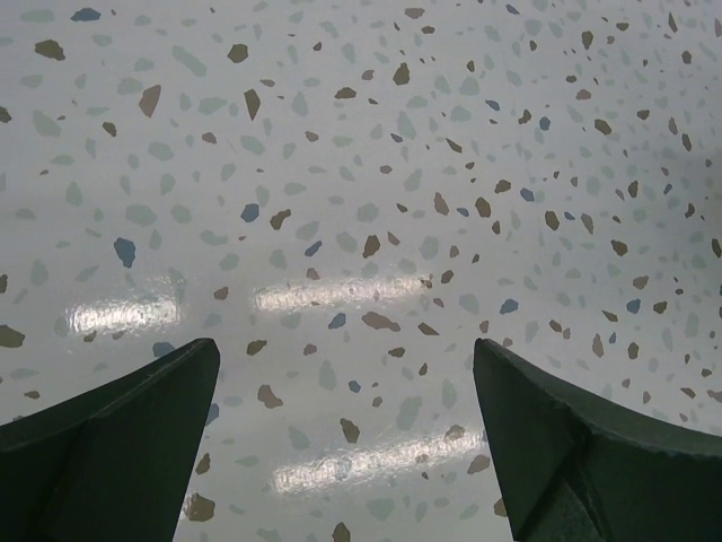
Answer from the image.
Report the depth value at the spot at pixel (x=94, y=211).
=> 29.8 centimetres
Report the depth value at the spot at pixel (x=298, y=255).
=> 33.1 centimetres
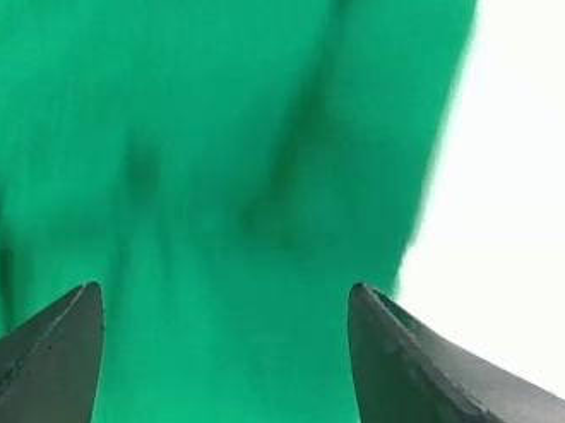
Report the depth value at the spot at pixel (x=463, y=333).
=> 20.4 centimetres
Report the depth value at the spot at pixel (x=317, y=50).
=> 17.8 centimetres
